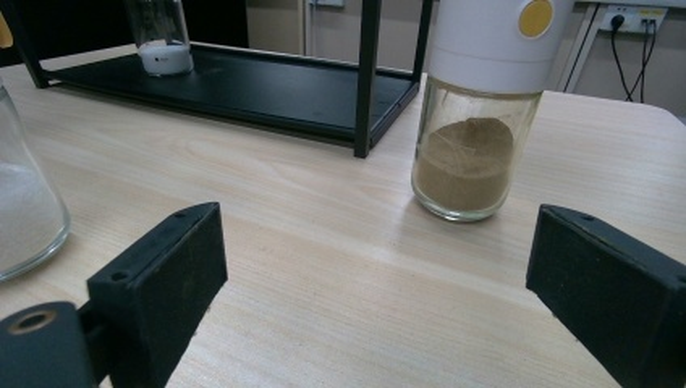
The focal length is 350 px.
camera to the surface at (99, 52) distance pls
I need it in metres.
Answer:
0.548
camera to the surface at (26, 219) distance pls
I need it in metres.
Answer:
0.157
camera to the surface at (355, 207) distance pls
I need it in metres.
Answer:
0.225
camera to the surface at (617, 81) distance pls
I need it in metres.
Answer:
1.336
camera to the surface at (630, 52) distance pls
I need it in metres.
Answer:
1.277
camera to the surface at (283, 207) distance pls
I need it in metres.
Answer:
0.222
